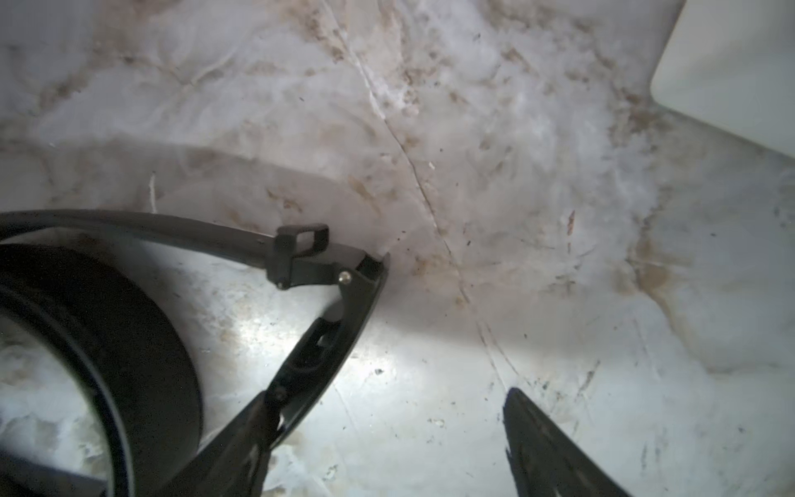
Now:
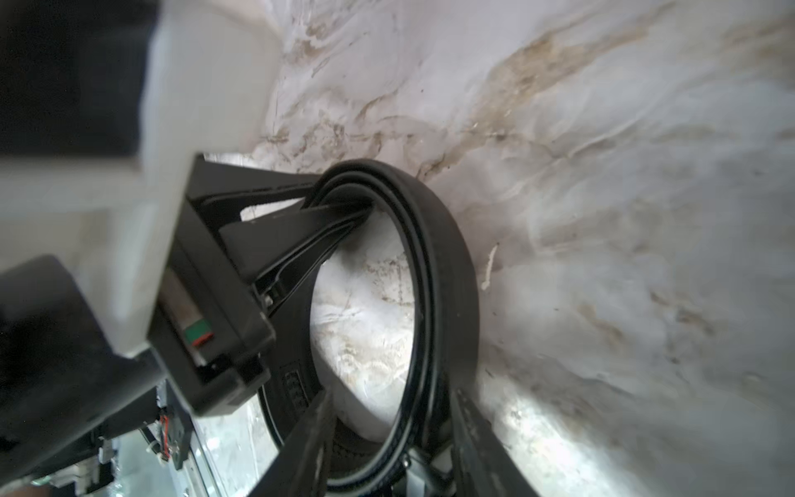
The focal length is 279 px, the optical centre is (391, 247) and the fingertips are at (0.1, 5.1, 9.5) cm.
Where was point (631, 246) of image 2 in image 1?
[250, 158]
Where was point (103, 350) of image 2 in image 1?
out of view
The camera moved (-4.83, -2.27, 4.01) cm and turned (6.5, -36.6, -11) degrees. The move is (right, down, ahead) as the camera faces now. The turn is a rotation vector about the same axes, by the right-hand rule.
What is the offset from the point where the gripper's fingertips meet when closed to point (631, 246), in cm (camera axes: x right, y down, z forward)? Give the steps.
In image 1: (250, 158)
Lens distortion: small
Corrected for the turn = (250, 158) rotated by (-6.5, 36.6, 11) degrees = (454, 192)
Disparity in x = 454 - 631 = -177 px
Pixels from centre = 454 - 391 = 63 px
Depth = (focal length × move right - pixels from centre × move ahead) / disparity = (279 × (-4.83) - 63 × 4.01) / (-177) = (-1347.57 - 252.63) / (-177) = -1600.2 / (-177) = 9.0 cm
Right of the camera = (x - centre x) × depth / focal length = (631 - 391) × 9.0 / 279 = 7.7 cm
Down from the camera = (y - centre y) × depth / focal length = (246 - 247) × 9.0 / 279 = 0.0 cm
Offset = (right, down, depth) - fingertips = (7.7, 0.0, 9.0) - (0.1, 5.1, 9.5) = (7.6, -5.1, -0.5) cm
If I closed now, would that point be between the fingertips? no
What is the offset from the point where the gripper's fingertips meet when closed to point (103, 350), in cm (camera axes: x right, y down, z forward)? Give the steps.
In image 1: out of view, so can't triangulate
Estimated depth ≈ 8.1 cm
Right of the camera ≈ -8.4 cm
Down from the camera ≈ 2.8 cm
Offset = (right, down, depth) - fingertips = (-8.4, 2.8, 8.1) - (0.1, 5.1, 9.5) = (-8.5, -2.3, -1.4) cm
If I closed now, would that point be between the fingertips? no
